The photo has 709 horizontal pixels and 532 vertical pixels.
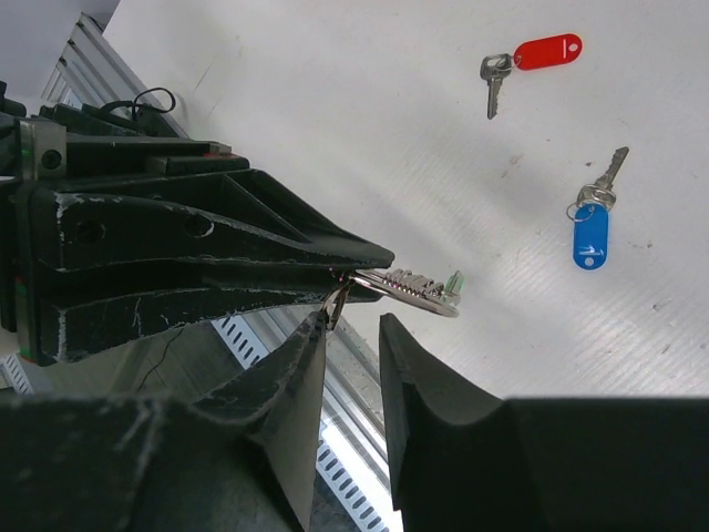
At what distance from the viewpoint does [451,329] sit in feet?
1.193

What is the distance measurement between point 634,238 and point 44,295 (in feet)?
1.132

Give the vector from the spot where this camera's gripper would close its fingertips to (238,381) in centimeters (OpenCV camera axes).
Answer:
(-2.2, 0.5, -6.4)

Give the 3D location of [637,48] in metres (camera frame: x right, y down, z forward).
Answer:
(0.204, -0.160, 0.309)

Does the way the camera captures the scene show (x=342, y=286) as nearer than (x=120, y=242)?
No

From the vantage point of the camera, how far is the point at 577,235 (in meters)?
0.319

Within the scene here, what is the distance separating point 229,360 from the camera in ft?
1.562

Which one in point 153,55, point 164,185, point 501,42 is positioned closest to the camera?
point 164,185

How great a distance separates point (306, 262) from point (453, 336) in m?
0.228

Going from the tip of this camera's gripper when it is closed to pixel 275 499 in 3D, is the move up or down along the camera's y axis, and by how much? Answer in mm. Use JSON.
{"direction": "down", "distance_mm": 18}

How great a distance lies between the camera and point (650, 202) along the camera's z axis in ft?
0.994

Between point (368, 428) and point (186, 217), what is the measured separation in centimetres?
31.3

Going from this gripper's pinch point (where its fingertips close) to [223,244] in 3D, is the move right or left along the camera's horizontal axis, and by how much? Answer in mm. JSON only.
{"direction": "left", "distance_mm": 46}

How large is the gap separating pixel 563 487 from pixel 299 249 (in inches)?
5.59

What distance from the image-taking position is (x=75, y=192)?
0.120 m

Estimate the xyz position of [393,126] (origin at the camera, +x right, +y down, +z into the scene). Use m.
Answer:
(0.034, -0.129, 0.392)

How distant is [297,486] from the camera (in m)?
0.079

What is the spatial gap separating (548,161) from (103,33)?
0.609 m

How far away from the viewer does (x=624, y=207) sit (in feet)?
1.017

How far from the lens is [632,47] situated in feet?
1.018

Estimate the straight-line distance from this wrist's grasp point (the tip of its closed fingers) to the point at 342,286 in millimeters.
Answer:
36

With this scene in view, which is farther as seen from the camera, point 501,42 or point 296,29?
point 296,29

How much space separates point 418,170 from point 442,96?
66 millimetres

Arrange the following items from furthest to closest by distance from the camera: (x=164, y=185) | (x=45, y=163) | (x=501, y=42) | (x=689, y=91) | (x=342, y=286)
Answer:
1. (x=501, y=42)
2. (x=689, y=91)
3. (x=342, y=286)
4. (x=164, y=185)
5. (x=45, y=163)

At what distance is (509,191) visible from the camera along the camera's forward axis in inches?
13.62

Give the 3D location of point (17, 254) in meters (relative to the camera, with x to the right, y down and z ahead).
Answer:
(-0.104, -0.005, 0.131)

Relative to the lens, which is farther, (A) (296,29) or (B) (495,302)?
(A) (296,29)
